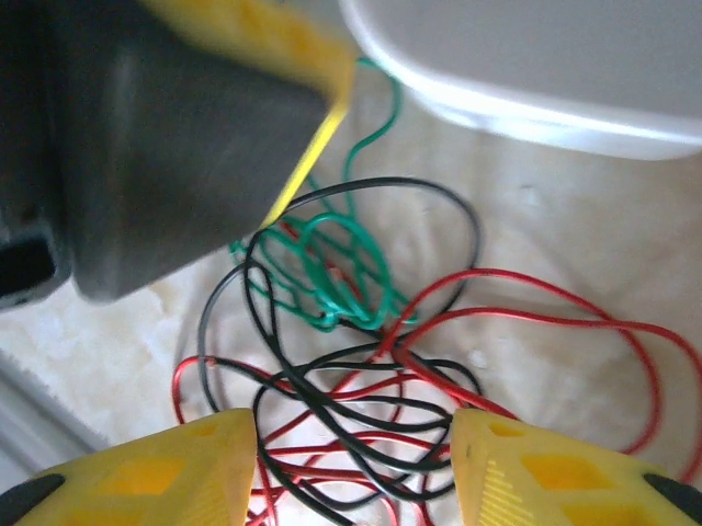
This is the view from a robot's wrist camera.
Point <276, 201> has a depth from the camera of 80 mm.
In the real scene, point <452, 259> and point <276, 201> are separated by 123 mm, point to point.
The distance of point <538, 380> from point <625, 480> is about 125 mm.
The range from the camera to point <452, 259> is 188 mm.
